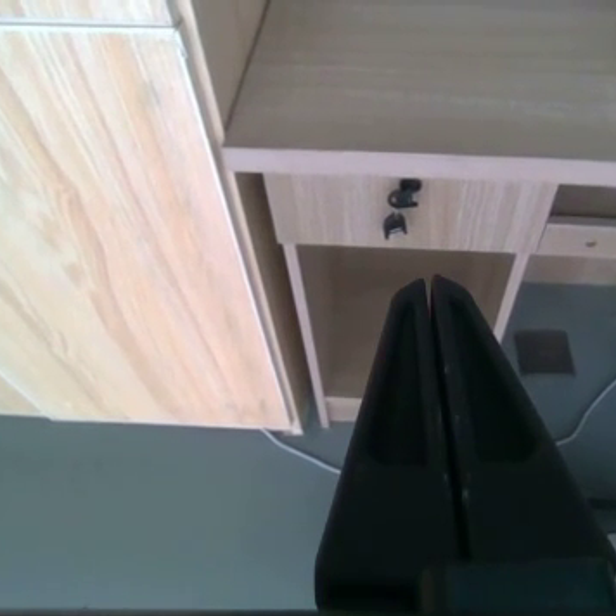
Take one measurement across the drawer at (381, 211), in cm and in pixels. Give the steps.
Real span ≈ 28.7 cm
Endpoints: (273, 208), (546, 218)
Apparent span = sqrt((546 - 273)^2 + (218 - 208)^2) = 273 px
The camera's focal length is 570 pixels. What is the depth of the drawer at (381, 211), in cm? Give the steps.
Depth = focal length * real span / apparent span = 570 * 28.7 / 273 = 59.9 cm
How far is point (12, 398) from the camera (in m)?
1.01
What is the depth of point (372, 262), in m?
1.20
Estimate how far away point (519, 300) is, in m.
1.30
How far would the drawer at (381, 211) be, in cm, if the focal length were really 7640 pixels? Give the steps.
Depth = focal length * real span / apparent span = 7640 * 28.7 / 273 = 803.2 cm
